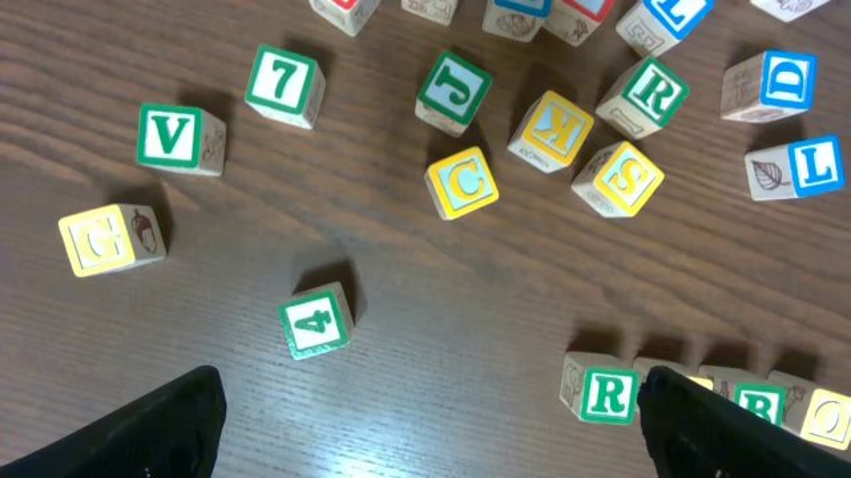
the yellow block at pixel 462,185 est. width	1.3 inches
